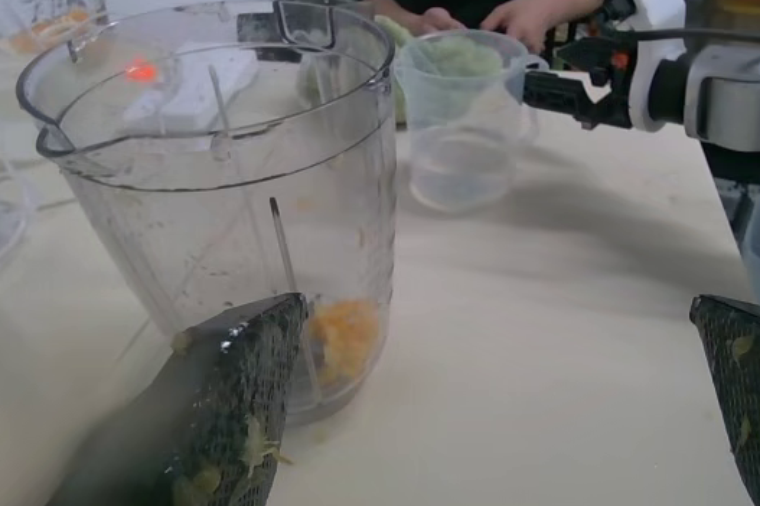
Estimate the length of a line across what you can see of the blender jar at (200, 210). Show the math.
Physical span: about 11.6 cm
Edge pixels: (85, 213), (395, 206)
Span in the image = sqrt((395 - 85)^2 + (213 - 206)^2) = 310 px
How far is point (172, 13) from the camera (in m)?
0.241
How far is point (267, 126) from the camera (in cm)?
16.7
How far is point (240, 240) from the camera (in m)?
0.193
